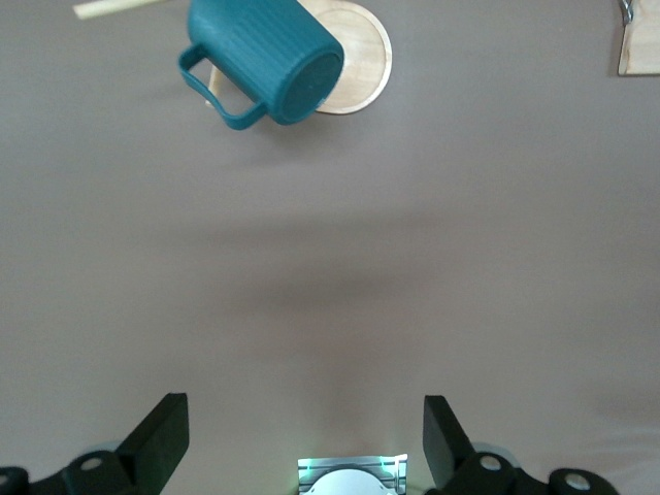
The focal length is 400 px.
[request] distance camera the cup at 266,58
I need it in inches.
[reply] About 10.8in from the camera.
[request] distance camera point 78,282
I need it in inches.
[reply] About 23.8in from the camera.
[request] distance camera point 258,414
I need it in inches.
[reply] About 26.8in from the camera.
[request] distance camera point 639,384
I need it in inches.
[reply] About 26.8in from the camera.
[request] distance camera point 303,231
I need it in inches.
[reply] About 23.3in from the camera.
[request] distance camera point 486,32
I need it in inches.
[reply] About 20.6in from the camera.
